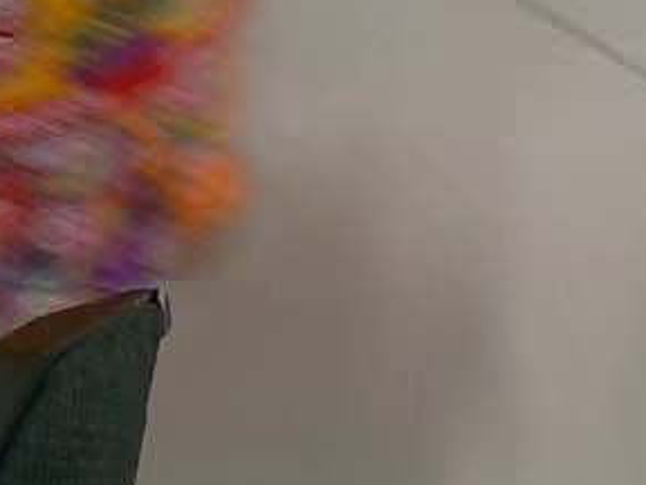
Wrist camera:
depth reading for the surface at [171, 209]: 21.8 centimetres.
distance camera to the surface at [21, 176]: 18.5 centimetres.
measured distance the surface at [21, 176] to the surface at [54, 436]: 12.1 centimetres.
